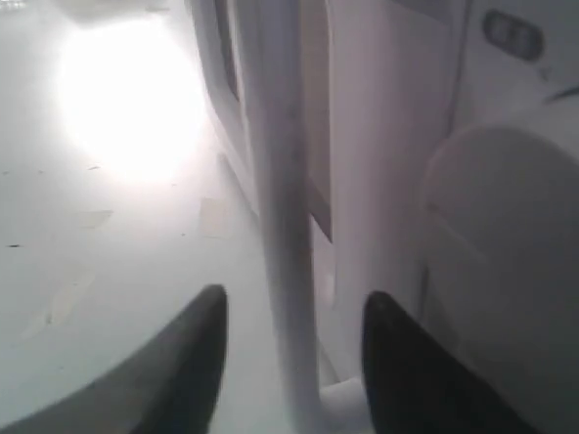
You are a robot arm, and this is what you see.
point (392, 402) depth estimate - 94 millimeters.
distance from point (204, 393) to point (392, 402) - 36 millimeters.
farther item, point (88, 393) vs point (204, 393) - Point (204, 393).
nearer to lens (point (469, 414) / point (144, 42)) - Point (469, 414).
